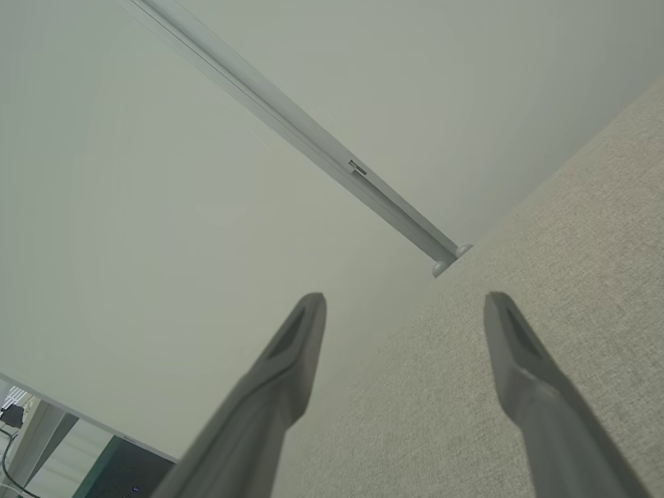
### Distance of the surface at <266, 212> from the lens? Answer in cm.
79.4 centimetres.

### Distance of the surface at <568, 112> from the lens? Answer in cm.
59.7 centimetres.

### Distance of the surface at <79, 225> from the lens? Answer in cm.
86.7 centimetres.

